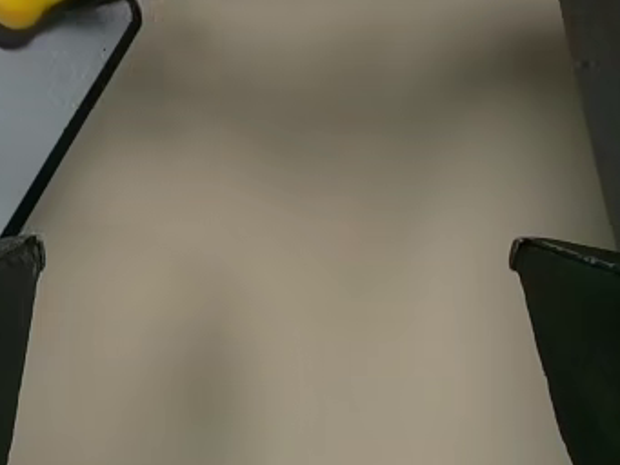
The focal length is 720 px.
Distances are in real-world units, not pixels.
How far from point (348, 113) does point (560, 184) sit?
0.085 metres

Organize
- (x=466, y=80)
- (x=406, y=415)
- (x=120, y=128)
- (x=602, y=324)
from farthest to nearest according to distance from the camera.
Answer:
(x=466, y=80) → (x=120, y=128) → (x=406, y=415) → (x=602, y=324)

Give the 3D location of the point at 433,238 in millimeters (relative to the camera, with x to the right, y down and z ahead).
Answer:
(42, 2, 258)

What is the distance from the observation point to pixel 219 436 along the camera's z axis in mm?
198

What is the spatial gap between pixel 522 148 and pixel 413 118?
4.4cm

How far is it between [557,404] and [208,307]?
139 millimetres

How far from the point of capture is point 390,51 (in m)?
0.319

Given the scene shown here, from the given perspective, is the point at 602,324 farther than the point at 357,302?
No

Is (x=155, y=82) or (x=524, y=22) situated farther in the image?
(x=524, y=22)

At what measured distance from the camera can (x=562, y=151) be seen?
299mm

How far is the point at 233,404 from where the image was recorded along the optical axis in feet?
0.670

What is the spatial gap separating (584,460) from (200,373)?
135 mm

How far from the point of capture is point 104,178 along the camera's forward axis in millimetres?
244

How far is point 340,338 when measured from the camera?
225mm

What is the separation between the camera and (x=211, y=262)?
0.233 meters

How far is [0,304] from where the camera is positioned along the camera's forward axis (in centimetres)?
8.3

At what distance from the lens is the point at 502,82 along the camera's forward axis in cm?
32.0

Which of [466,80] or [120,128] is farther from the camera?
[466,80]

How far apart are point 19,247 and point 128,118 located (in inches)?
7.03

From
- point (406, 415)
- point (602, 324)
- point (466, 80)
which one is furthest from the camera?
point (466, 80)

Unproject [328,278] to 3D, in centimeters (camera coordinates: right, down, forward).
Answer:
(0.5, 1.5, 23.8)

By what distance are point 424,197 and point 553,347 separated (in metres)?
0.173

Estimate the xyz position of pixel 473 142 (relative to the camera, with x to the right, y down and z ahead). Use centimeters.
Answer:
(6.4, -3.6, 29.2)
